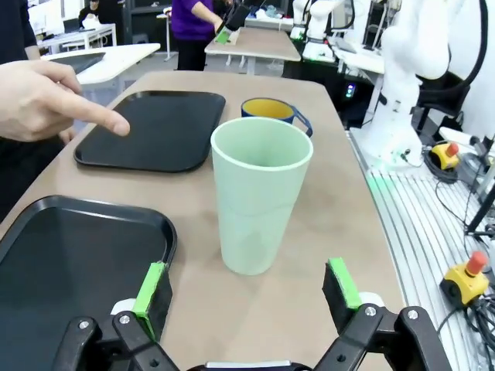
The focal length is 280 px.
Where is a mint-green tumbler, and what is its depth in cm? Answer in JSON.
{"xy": [260, 193], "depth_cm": 21.8}
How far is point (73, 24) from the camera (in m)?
3.040
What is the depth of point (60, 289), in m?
0.265
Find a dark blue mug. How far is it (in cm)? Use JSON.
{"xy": [272, 110], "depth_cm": 42.5}
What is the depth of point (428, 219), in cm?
61.7
